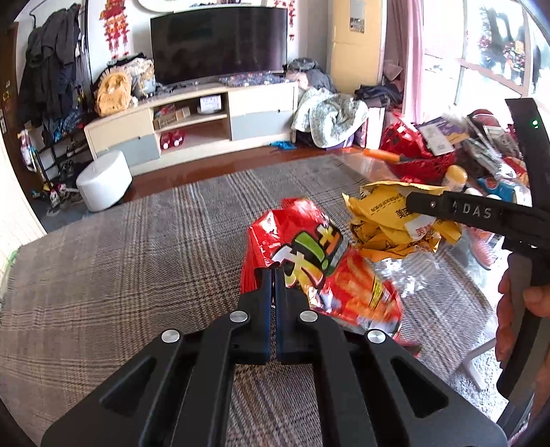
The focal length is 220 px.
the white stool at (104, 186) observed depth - 87.4 cm.
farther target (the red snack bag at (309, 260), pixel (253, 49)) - Pixel (253, 49).
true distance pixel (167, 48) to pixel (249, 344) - 181.9 cm.
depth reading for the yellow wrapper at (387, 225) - 17.7 cm.
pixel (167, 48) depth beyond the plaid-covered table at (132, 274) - 78.1 cm.
